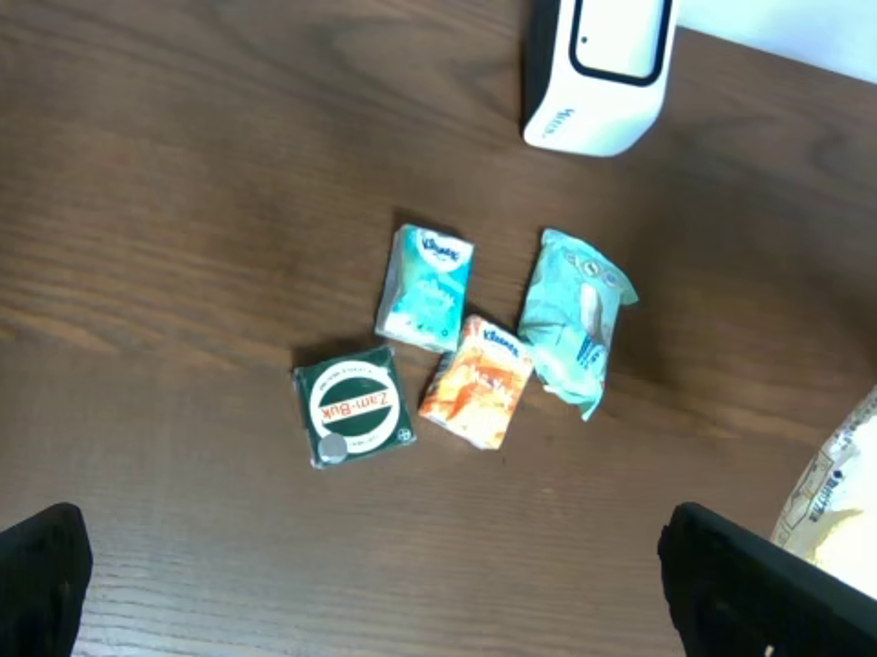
To center the gripper on the snack bag @ (485, 373), go left or right?

Right

Left or right of the gripper: the pale green packet @ (578, 291)?

Right

How far ahead of the fingertips, in the direction they point, is the pale green packet @ (578, 291)?

About 304 mm

How far in the gripper's pointing direction does the snack bag @ (485, 373) lie beyond the fingertips?

About 258 mm

